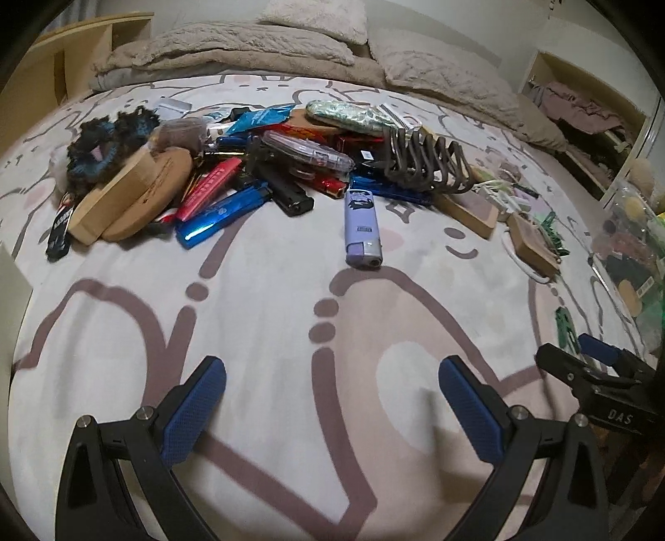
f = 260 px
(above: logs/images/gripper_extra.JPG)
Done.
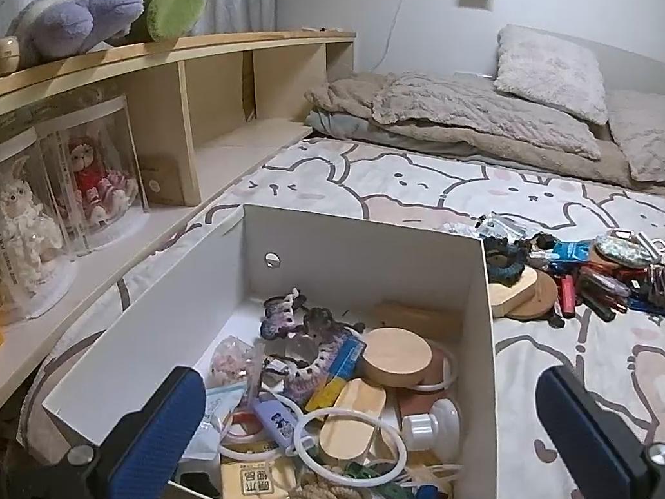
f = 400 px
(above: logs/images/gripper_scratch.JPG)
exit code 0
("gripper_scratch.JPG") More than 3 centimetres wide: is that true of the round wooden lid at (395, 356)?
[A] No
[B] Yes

[B]

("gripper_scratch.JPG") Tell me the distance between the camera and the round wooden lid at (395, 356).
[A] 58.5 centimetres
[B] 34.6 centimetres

[B]

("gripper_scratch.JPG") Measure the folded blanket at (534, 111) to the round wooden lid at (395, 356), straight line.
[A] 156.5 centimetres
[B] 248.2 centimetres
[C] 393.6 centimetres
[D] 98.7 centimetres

[D]

